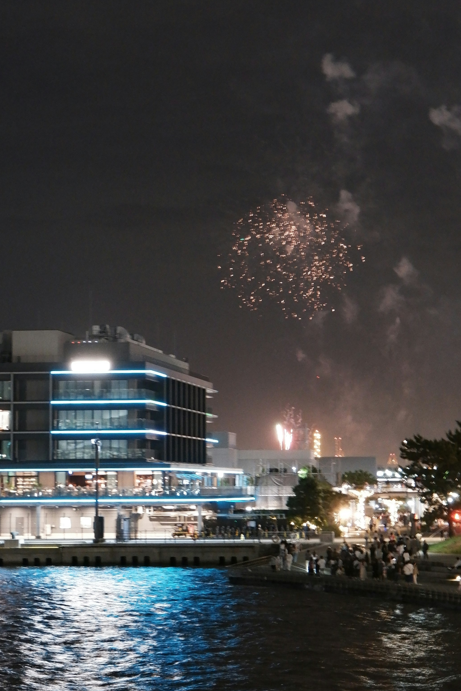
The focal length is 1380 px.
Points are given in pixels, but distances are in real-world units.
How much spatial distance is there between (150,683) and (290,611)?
89.5 feet

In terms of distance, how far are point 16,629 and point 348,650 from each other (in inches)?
743

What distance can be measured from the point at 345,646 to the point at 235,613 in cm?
1826

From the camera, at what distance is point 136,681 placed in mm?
51999

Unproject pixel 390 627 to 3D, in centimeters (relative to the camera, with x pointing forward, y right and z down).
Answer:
(6683, 763, 1348)

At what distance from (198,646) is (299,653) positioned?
560cm

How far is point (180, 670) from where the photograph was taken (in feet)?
178

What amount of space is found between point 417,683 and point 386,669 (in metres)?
3.98

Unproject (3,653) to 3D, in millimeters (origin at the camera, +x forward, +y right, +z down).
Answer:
(60380, -9788, 13280)

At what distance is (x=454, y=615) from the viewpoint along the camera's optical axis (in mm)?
70713

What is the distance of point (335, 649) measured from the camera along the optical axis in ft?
195

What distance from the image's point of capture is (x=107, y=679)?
5244 centimetres

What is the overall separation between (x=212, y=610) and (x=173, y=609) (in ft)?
7.35

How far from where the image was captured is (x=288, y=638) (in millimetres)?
64166

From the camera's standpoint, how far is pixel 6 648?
62110 mm

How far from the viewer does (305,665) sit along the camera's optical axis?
54.9 metres

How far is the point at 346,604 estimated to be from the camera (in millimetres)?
80873

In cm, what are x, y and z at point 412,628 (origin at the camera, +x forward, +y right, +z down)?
(6619, 861, 1336)
